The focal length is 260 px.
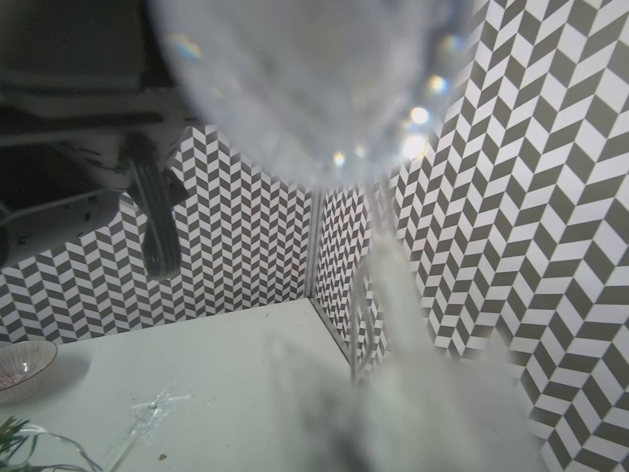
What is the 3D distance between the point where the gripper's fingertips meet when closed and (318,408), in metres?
0.51

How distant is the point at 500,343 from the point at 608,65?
0.27 meters

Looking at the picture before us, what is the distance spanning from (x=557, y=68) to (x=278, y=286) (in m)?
0.73

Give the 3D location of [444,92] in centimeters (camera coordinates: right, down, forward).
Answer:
(3.6, -3.7, 7.2)

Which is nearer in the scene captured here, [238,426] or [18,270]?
[238,426]

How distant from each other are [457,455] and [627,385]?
0.15 metres

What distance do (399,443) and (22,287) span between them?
2.601ft

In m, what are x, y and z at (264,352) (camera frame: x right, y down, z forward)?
(-0.119, 0.263, 0.635)

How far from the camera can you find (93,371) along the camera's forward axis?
20.68 inches

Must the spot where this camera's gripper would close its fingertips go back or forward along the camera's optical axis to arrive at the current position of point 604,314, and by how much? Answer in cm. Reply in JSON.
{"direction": "forward", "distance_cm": 13.0}

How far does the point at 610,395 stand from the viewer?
0.734 feet

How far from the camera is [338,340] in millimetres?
695

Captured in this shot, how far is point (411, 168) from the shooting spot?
0.42m

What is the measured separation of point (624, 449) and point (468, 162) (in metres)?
0.29

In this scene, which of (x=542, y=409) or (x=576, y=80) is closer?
(x=576, y=80)

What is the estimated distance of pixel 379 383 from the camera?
11.43 inches

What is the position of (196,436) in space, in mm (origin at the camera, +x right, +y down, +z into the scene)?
(-29, 47, 66)

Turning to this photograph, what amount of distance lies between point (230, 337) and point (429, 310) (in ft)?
1.57

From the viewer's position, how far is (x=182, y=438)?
1.451 ft

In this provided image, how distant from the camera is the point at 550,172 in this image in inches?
10.03

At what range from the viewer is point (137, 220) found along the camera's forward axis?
601 mm

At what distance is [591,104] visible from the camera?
0.744 ft

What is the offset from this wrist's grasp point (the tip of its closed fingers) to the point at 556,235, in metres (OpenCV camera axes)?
(0.234, -0.052, 0.159)

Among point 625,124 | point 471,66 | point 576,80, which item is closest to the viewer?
point 625,124

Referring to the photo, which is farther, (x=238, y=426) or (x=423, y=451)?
(x=238, y=426)

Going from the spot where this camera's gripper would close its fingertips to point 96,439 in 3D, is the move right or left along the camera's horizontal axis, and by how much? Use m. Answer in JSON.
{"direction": "left", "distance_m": 0.353}

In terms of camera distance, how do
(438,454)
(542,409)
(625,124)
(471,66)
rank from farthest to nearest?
(471,66) → (542,409) → (625,124) → (438,454)
